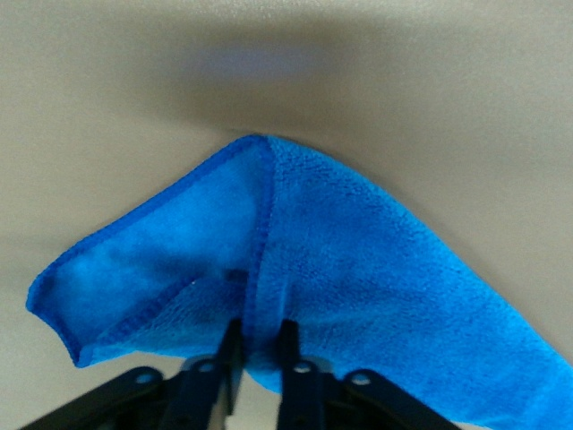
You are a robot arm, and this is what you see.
How far into the scene is point (233, 79), counting from the camera? (in inches) Tell me briefly. 4.9in.
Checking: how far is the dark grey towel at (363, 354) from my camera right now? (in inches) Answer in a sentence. I don't see the dark grey towel anywhere in the frame.
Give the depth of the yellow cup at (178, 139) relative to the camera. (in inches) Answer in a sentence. I can't spot any yellow cup.
What distance separates the towel at (359, 268) from the camera? (in inches) Answer in a sentence. The towel at (359, 268) sits about 5.7in away.
Can you tell how far point (378, 68) is from the camera? (in inches) Tell me briefly. Looks like 4.8in.
